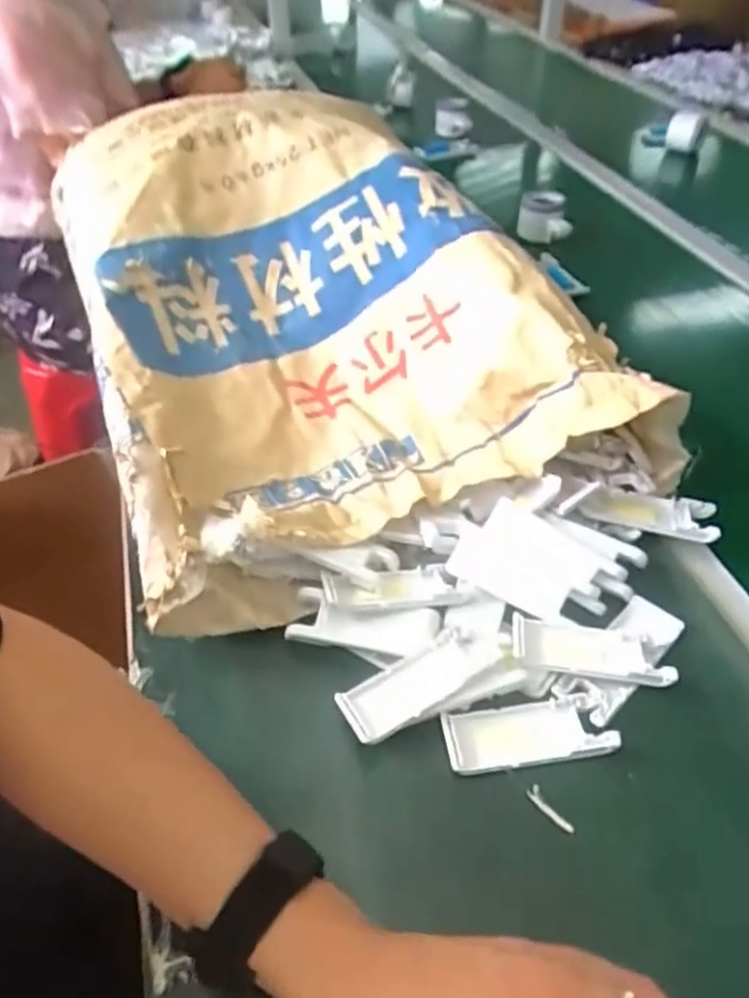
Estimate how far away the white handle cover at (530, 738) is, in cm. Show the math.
Opposite edges: (447, 755), (618, 731)
Physical span ≈ 10.7 cm
Apparent span = √((618 − 447)² + (755 − 731)²) = 173 px
Focal length ≈ 720 px
Distance = focal length × physical span / apparent span = 720 × 10.7 / 173 = 44.5 cm
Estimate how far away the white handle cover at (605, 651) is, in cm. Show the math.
Opposite edges: (512, 639), (677, 670)
Physical span ≈ 11.1 cm
Apparent span = √((677 − 512)² + (670 − 639)²) = 168 px
Distance = focal length × physical span / apparent span = 720 × 11.1 / 168 = 47.6 cm
